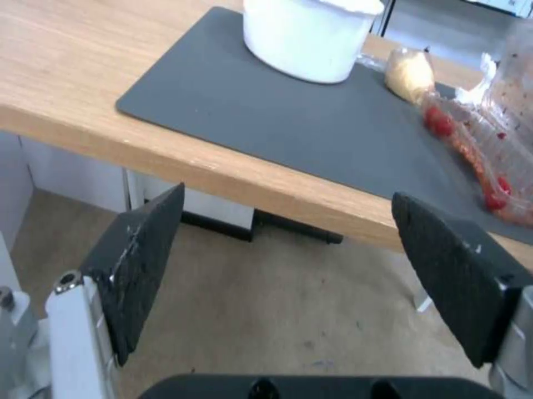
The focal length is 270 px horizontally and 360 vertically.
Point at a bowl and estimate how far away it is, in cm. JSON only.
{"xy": [311, 39], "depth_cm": 37.8}
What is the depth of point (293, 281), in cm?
118.1
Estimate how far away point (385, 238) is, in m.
0.263
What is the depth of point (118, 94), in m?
0.295
